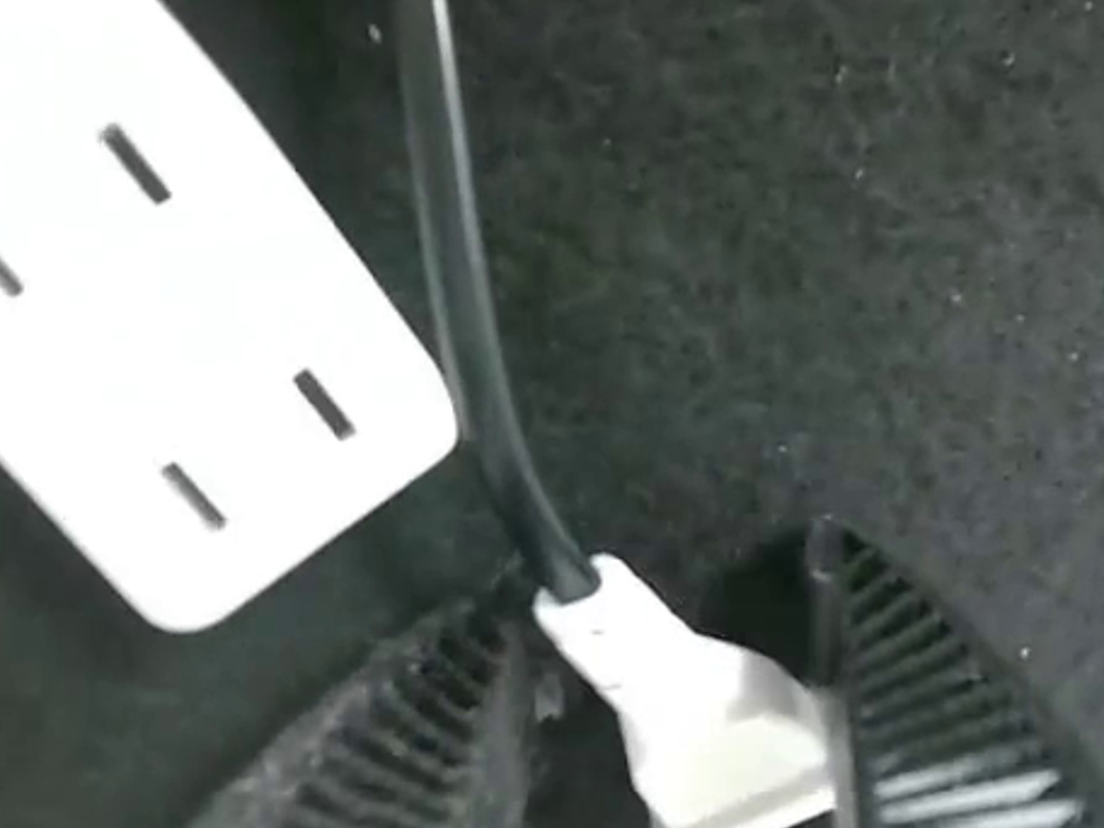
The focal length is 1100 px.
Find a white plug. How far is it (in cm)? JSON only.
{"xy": [722, 732], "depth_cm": 11.0}
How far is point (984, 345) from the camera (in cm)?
12.7
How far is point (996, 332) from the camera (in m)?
0.127
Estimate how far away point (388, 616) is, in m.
0.109
